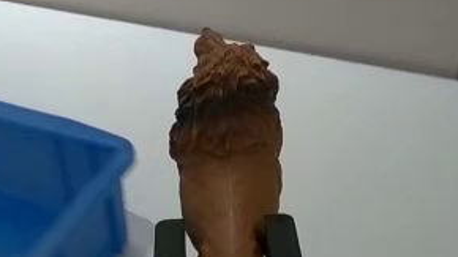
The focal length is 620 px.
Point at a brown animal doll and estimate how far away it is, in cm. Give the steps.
Location: (226, 141)
Edges: (180, 195), (278, 198)
Apparent size = √((278 − 180)² + (198 − 195)²) = 98 px
Actual size ≈ 2.7 cm
Distance from the camera = focal length × actual size / apparent size = 620 × 2.7 / 98 = 17.1 cm
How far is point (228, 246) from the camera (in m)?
0.162
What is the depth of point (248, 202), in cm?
16.6
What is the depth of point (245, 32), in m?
0.583
